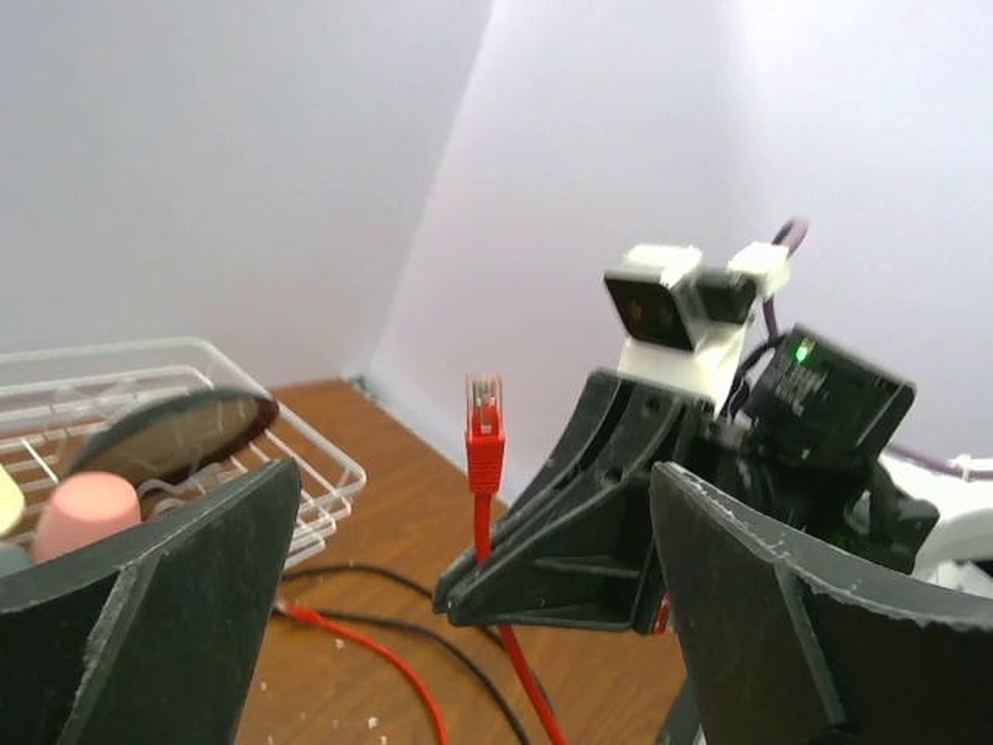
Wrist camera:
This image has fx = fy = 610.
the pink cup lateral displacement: 295 mm left
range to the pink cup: 443 mm
